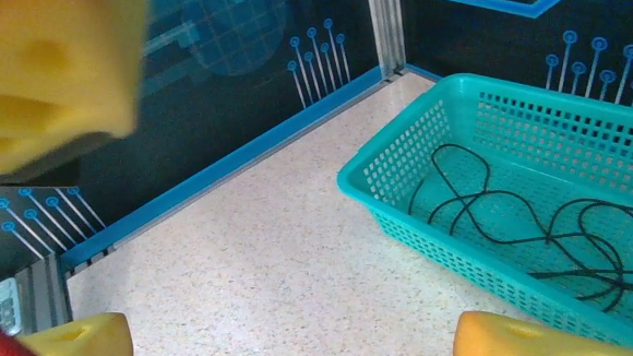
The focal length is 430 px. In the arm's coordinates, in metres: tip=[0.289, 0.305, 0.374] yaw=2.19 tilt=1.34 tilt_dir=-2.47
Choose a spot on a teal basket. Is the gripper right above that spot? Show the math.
Teal basket: at (415, 221)
Where the gripper would land: (291, 334)
Offset right in the image ≈ 0.066 m
Offset up in the image ≈ 0.248 m
Image right, in the arm's axes = (cos(yaw), sin(yaw)) = (cos(2.19), sin(2.19)) = (-0.580, 0.814)
Image up, in the arm's axes = (-sin(yaw), cos(yaw)) = (-0.814, -0.580)
Move = offset right × image right + offset up × image up = 0.066 × (-0.580, 0.814) + 0.248 × (-0.814, -0.580) = (-0.240, -0.090) m
Target = tip + move = (0.289, 0.305) + (-0.240, -0.090) = (0.049, 0.215) m
Distance to move = √((-0.240)² + (-0.090)²) = 0.256 m
Lined up (within 0.02 m)? 0.256 ≥ 0.02, so no
